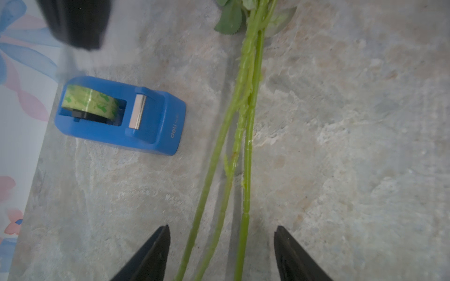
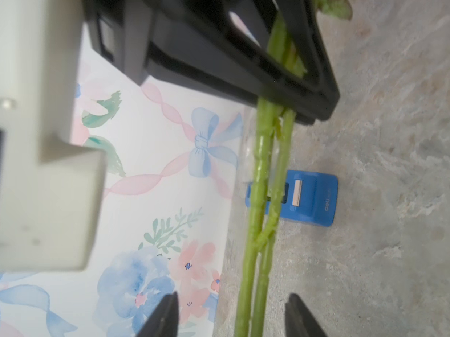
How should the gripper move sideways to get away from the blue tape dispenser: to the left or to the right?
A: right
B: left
B
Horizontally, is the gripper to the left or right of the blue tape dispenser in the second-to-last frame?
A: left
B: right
B
